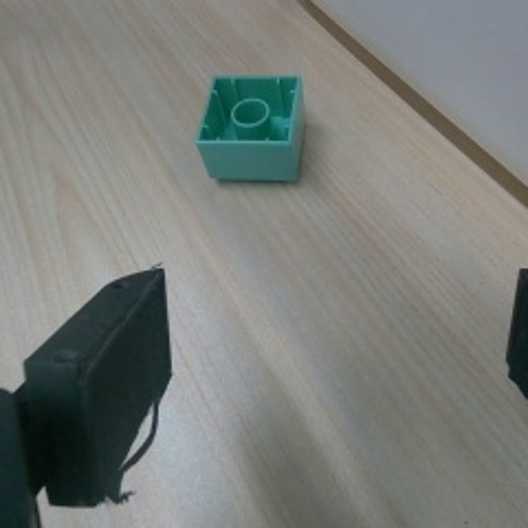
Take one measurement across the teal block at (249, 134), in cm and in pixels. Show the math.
True size ~ 3.6 cm
Opposite edges: (249, 75), (249, 179)
Apparent size = 179 - 75 = 104 px
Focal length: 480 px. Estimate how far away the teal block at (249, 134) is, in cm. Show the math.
Distance from the camera = focal length * true size / apparent size = 480 * 3.6 / 104 = 16.6 cm
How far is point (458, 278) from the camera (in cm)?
14.7
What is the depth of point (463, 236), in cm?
15.4
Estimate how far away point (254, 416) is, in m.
0.133
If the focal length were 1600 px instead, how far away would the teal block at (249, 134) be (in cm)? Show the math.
Distance from the camera = focal length * true size / apparent size = 1600 * 3.6 / 104 = 55.4 cm
